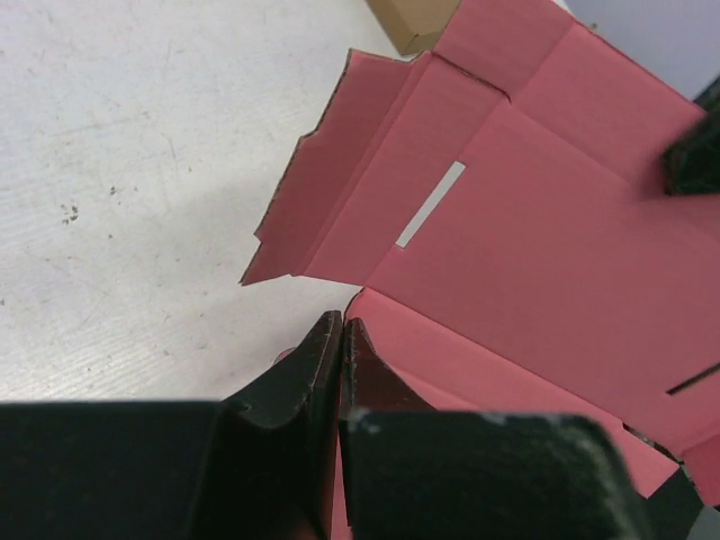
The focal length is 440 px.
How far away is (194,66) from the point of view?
0.992ft

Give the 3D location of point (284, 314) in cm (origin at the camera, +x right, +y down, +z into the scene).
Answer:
(-4.6, 2.4, 27.5)

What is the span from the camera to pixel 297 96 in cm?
33.3

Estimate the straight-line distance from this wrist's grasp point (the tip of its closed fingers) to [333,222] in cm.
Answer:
3.7

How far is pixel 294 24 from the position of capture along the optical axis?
1.166ft

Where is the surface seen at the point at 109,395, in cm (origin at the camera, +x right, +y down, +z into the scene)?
(-12.5, 6.1, 22.1)

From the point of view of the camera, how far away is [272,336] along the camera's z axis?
26.7 centimetres

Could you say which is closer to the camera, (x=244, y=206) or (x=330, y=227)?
(x=330, y=227)

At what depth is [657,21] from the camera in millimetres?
553

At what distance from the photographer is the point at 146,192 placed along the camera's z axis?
0.261m

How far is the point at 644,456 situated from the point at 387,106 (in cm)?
17.5

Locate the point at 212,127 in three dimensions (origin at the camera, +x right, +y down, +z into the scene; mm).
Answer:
(-97, -98, 294)

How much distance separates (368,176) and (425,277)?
4.3 cm

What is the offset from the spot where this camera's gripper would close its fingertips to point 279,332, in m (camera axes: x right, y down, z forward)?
(-0.043, 0.018, 0.121)

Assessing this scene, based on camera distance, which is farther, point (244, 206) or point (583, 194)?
point (244, 206)

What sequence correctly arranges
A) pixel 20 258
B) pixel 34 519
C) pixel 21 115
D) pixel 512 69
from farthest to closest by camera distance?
pixel 21 115 > pixel 20 258 > pixel 512 69 > pixel 34 519

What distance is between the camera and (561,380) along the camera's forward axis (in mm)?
174

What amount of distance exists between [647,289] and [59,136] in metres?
0.299

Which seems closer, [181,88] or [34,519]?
[34,519]

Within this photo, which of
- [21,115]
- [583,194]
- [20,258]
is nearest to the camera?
[583,194]

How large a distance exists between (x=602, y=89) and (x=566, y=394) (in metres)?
0.118

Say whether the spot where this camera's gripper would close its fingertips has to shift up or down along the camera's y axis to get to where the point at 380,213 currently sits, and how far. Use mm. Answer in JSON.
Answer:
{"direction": "up", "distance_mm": 36}

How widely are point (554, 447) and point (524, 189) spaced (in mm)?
113

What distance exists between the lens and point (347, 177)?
0.125 m

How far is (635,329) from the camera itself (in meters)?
0.156

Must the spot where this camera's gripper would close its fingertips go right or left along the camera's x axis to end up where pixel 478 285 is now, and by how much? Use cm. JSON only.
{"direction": "right", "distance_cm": 4.6}

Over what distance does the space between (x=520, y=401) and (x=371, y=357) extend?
9.7 cm
